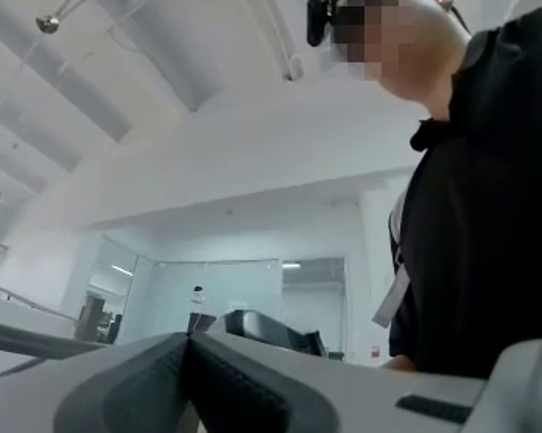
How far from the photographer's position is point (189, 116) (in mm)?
2624

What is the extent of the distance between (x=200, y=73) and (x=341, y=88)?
1.528m

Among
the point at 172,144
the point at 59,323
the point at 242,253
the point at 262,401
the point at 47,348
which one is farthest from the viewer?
the point at 242,253

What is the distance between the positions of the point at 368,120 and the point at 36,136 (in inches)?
182.90

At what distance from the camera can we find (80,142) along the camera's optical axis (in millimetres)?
2913

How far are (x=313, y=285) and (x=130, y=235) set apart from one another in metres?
3.240

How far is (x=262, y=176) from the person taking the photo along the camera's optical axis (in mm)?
1830

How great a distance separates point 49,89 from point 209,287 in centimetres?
393.2

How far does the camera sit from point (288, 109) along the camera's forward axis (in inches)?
81.87

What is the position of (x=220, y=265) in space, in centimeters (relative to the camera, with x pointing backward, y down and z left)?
(-385.3, 83.3, 82.2)

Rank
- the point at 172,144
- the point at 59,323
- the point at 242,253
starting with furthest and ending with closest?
the point at 242,253, the point at 172,144, the point at 59,323

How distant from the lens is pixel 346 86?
6.523ft

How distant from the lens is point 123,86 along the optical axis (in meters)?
2.380

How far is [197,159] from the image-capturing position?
220.1 centimetres

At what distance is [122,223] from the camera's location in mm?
2437

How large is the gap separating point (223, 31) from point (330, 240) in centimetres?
293.2

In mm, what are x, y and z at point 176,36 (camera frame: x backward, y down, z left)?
(-1924, -1863, 814)

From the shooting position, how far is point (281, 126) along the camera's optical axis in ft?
6.625

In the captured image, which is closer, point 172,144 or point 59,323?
point 59,323

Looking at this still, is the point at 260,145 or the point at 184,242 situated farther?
the point at 184,242

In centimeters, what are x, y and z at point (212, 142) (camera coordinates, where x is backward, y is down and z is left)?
(-223.5, -74.5, 54.9)

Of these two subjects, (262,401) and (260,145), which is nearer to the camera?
(262,401)

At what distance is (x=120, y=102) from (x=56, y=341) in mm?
3206
